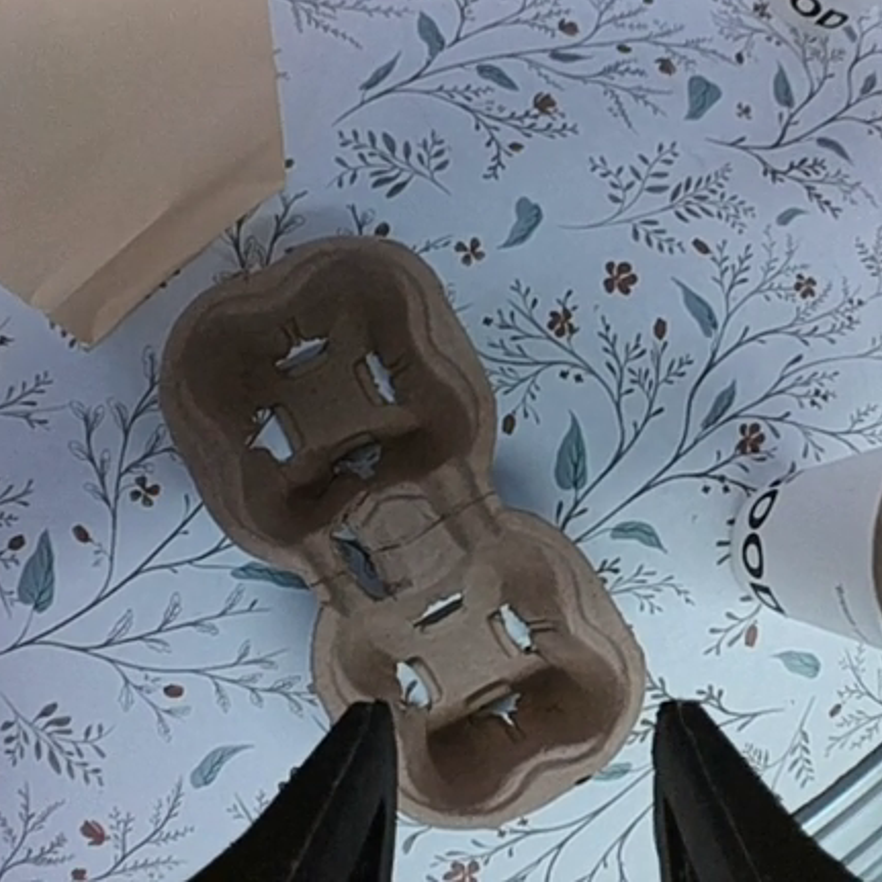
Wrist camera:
Q: If the white cup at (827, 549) were moved farther out on its current side of the gripper, which way would it go in the image, left or right?
Options: right | left
A: right
Q: If the white cup swapped spots with whatever lies at the centre of the frame, would the white cup head left or right?
Options: left | right
A: left
